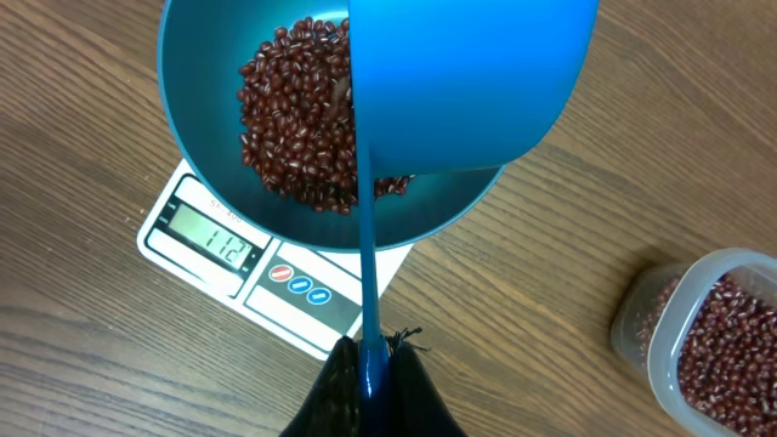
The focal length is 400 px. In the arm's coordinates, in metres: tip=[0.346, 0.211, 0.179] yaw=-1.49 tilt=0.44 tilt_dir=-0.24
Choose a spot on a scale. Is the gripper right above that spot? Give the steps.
Scale: at (289, 285)
Spot straight below the gripper: (384, 361)
Offset right in the image ≈ -0.038 m
Offset up in the image ≈ -0.012 m (measured in the arm's xy plane; from this camera angle, the point appears above the landing spot)
Image right, in the arm's axes = (cos(yaw), sin(yaw)) = (cos(-1.49), sin(-1.49)) = (0.081, -0.997)
Image up, in the arm's axes = (-sin(yaw), cos(yaw)) = (0.997, 0.081)
Move = offset right × image right + offset up × image up = -0.038 × (0.081, -0.997) + (-0.012) × (0.997, 0.081) = (-0.015, 0.037) m
Target = tip + move = (0.346, 0.211) + (-0.015, 0.037) = (0.331, 0.248) m
Distance to move = √((-0.015)² + 0.037²) = 0.040 m
Lined up (within 0.02 m)? 0.040 ≥ 0.02, so no
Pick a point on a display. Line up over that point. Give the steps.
Display: at (192, 225)
Spot straight below the gripper: (384, 361)
Offset right in the image ≈ -0.099 m
Offset up in the image ≈ 0.027 m
Image right, in the arm's axes = (cos(yaw), sin(yaw)) = (cos(-1.49), sin(-1.49)) = (0.081, -0.997)
Image up, in the arm's axes = (-sin(yaw), cos(yaw)) = (0.997, 0.081)
Move = offset right × image right + offset up × image up = -0.099 × (0.081, -0.997) + 0.027 × (0.997, 0.081) = (0.019, 0.101) m
Target = tip + move = (0.346, 0.211) + (0.019, 0.101) = (0.365, 0.312) m
Distance to move = √(0.019² + 0.101²) = 0.103 m
Lined up before the move (within 0.02 m)? 0.103 ≥ 0.02, so no
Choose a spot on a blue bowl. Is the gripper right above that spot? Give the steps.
Blue bowl: at (214, 30)
Spot straight below the gripper: (384, 361)
Offset right in the image ≈ -0.071 m
Offset up in the image ≈ 0.127 m
Image right, in the arm's axes = (cos(yaw), sin(yaw)) = (cos(-1.49), sin(-1.49)) = (0.081, -0.997)
Image up, in the arm's axes = (-sin(yaw), cos(yaw)) = (0.997, 0.081)
Move = offset right × image right + offset up × image up = -0.071 × (0.081, -0.997) + 0.127 × (0.997, 0.081) = (0.121, 0.081) m
Target = tip + move = (0.346, 0.211) + (0.121, 0.081) = (0.467, 0.292) m
Distance to move = √(0.121² + 0.081²) = 0.146 m
Lined up (within 0.02 m)? 0.146 ≥ 0.02, so no
